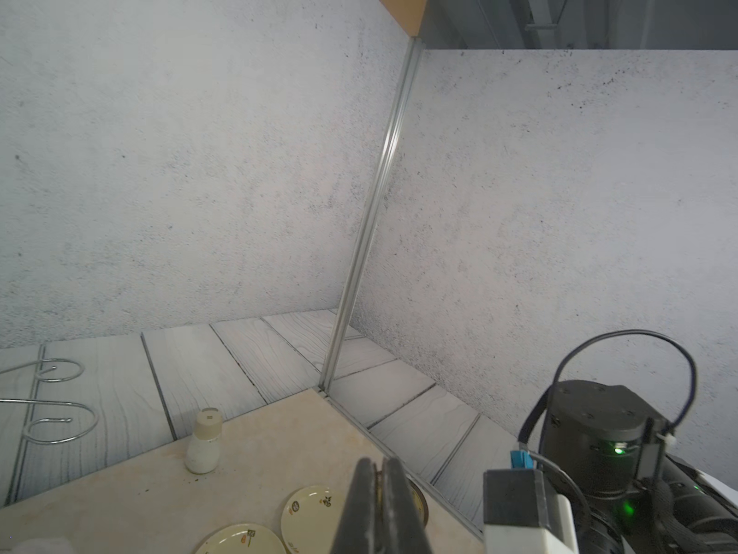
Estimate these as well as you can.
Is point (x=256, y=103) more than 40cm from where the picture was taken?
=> yes
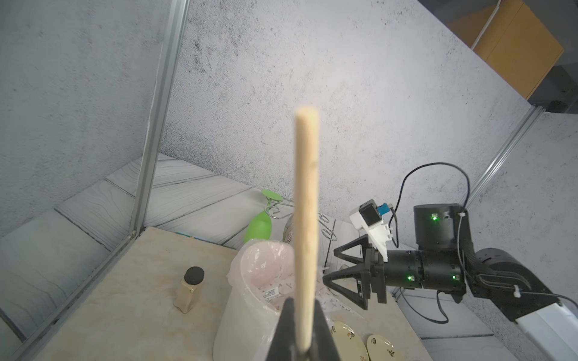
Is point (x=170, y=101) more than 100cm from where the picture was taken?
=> no
